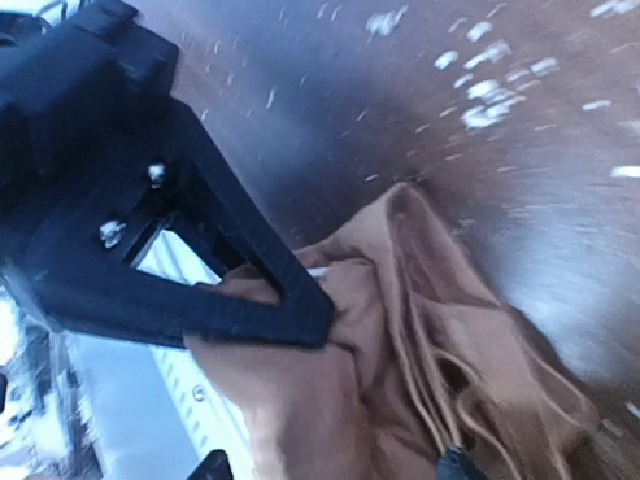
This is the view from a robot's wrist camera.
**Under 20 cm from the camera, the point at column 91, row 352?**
No

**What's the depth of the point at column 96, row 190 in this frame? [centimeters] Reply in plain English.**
Roughly 9.7 cm.

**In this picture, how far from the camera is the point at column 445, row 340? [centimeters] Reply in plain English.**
Looks like 11.8 cm.

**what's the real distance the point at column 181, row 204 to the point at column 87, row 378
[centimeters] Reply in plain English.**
52.5 cm

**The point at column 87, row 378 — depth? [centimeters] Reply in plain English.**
Approximately 53.4 cm.

